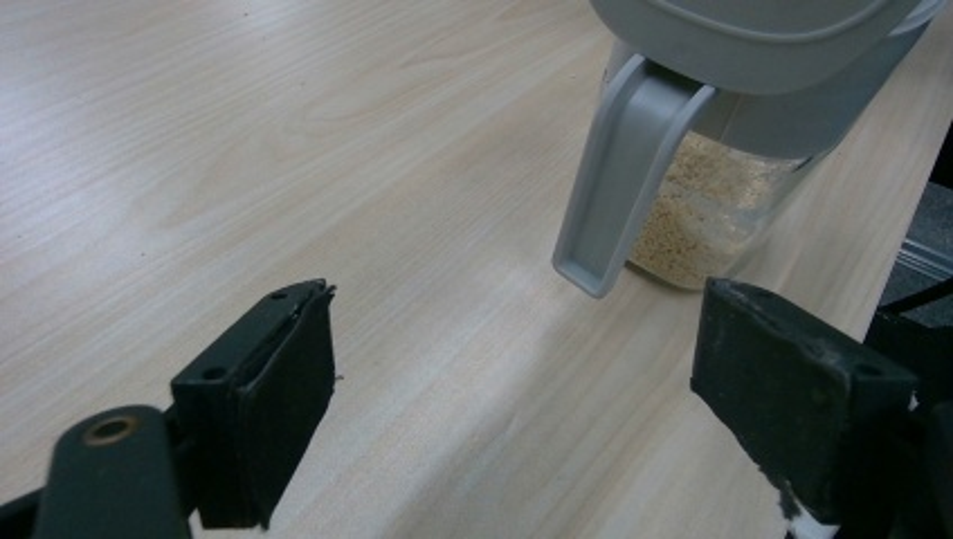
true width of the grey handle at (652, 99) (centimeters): 2.2
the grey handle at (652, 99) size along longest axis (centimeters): 6.8
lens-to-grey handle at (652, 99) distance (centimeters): 12.2
